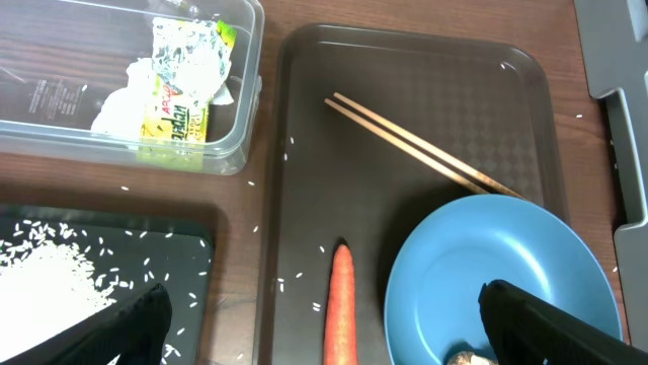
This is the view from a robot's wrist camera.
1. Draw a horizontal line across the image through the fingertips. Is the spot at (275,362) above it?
no
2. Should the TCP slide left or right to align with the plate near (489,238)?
right
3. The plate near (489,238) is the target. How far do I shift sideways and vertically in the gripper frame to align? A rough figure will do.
right: 6 inches, down: 4 inches
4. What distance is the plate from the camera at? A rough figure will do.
about 12 inches
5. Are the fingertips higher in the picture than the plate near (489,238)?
no
